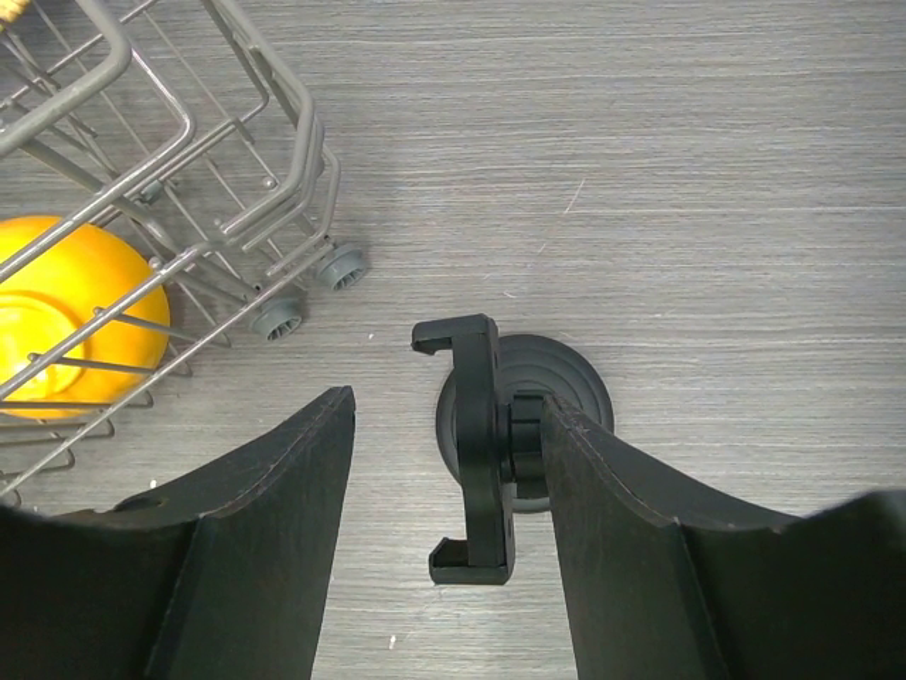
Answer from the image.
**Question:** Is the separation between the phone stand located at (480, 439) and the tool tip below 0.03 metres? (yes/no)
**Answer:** Yes.

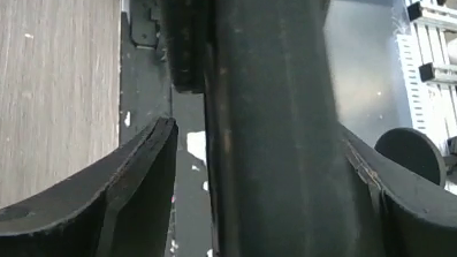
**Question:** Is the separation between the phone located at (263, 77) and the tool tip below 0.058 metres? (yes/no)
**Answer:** No.

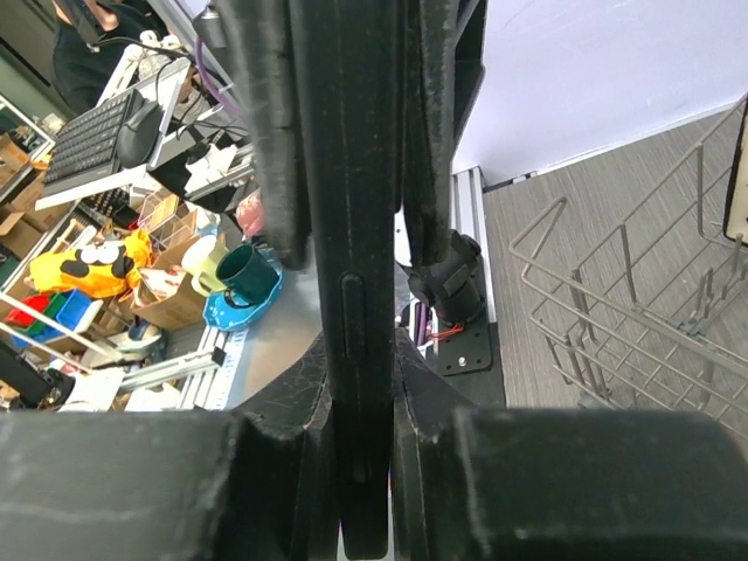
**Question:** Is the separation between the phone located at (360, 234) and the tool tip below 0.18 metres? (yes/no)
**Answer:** Yes.

